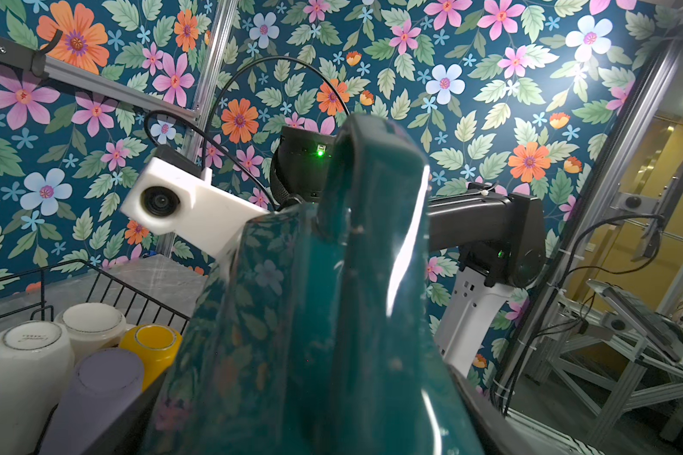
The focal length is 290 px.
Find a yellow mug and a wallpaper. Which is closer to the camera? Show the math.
Yellow mug: at (153, 342), depth ≈ 38.1 cm
Wallpaper: at (493, 58), depth ≈ 68.7 cm
Depths: 38.1 < 68.7
Closer to the camera: yellow mug
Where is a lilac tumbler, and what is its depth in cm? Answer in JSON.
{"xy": [107, 380], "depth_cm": 27.4}
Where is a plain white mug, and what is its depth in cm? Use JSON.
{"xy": [23, 369], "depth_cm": 28.6}
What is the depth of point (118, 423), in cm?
7.0
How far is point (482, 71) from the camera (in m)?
0.695
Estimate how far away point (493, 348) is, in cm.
75.6
